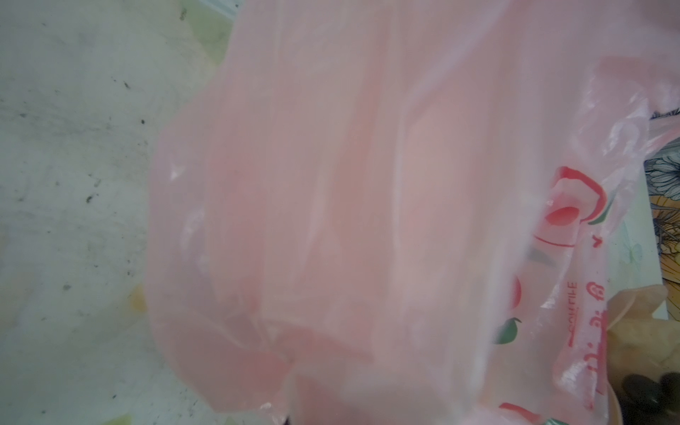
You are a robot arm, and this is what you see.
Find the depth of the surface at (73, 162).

about 10.9 cm

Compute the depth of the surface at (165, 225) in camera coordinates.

about 12.2 cm

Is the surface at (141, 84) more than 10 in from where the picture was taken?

no

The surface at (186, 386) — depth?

about 11.6 cm

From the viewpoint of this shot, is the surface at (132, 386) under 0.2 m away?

yes

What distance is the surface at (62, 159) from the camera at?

about 10.8 cm

